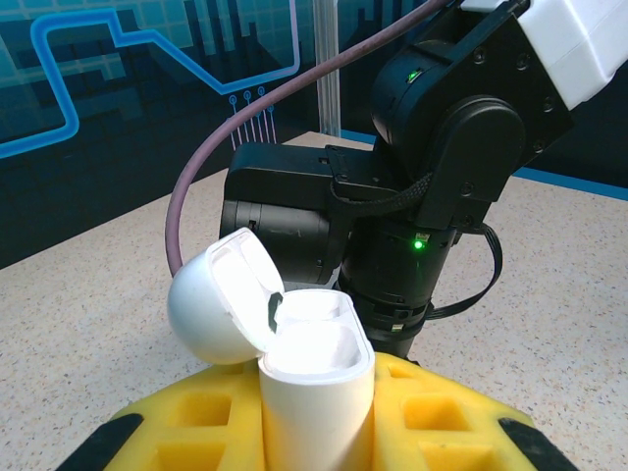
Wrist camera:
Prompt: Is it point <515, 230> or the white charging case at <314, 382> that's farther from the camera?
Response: Point <515, 230>.

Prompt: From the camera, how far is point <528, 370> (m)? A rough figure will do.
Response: 0.34 meters.

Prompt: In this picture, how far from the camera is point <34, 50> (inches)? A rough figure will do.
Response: 19 inches.

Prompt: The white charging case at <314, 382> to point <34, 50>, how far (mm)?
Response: 620 millimeters.

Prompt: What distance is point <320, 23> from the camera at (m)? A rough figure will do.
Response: 0.82 meters.

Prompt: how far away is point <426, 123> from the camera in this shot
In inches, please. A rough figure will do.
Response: 6 inches.

